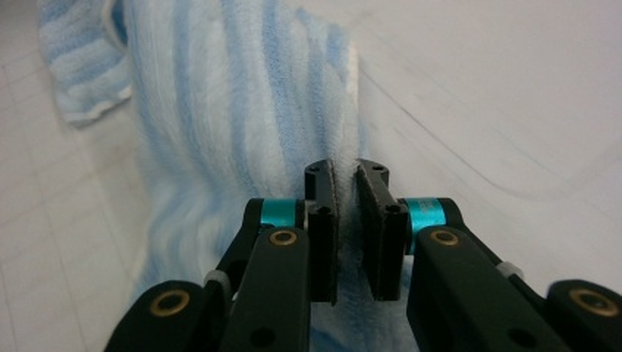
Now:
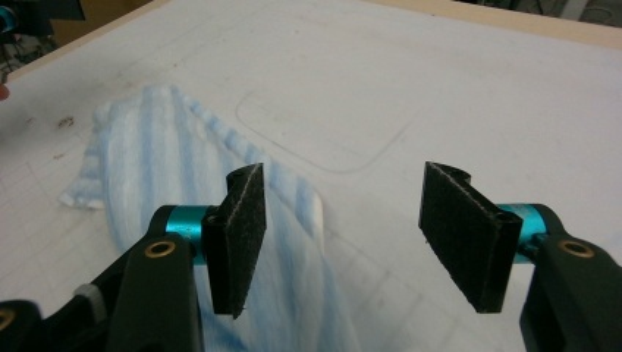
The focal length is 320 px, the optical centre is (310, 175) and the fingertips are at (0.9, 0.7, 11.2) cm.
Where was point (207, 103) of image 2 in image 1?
[308, 8]
